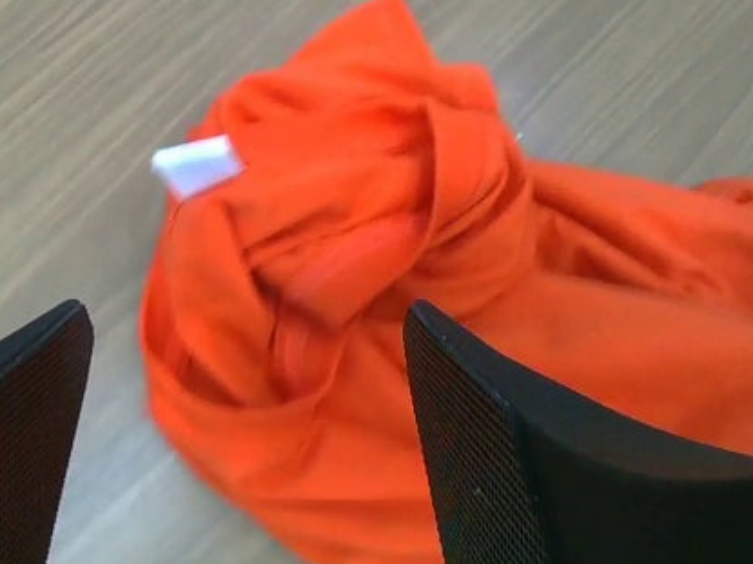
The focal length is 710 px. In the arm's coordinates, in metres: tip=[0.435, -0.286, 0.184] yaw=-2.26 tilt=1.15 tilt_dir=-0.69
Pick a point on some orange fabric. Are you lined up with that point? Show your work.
Orange fabric: pixel (664, 263)
Spot straight below the gripper: (258, 356)
Gap right in the image ~ 0.160 m
Gap up in the image ~ 0.035 m
Image right, in the arm's axes = (cos(yaw), sin(yaw)) = (cos(-2.26), sin(-2.26)) = (-0.636, -0.772)
Image up, in the arm's axes = (-sin(yaw), cos(yaw)) = (0.772, -0.636)
Move = gap right * image right + gap up * image up = 0.160 * (-0.636, -0.772) + 0.035 * (0.772, -0.636) = (-0.075, -0.146) m
Target = tip + move = (0.435, -0.286) + (-0.075, -0.146) = (0.360, -0.432) m
Length of the move = sqrt((-0.075)**2 + (-0.146)**2) = 0.164 m
Lined up (within 0.02 m)? 0.164 >= 0.02, so no
